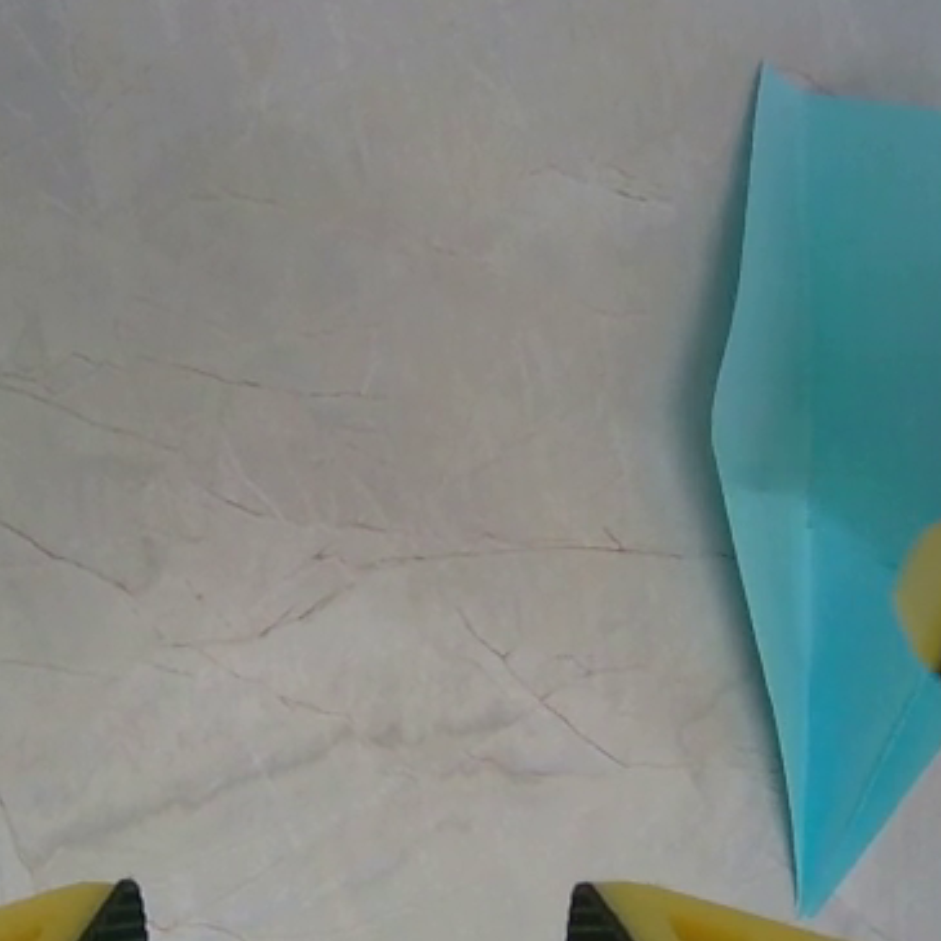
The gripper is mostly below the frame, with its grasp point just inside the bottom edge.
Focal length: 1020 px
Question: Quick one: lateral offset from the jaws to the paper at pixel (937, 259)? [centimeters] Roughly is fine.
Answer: Right: 15 cm

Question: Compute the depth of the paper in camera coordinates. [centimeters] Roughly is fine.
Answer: 26 cm

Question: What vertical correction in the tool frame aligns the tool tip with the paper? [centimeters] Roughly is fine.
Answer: Up: 3 cm

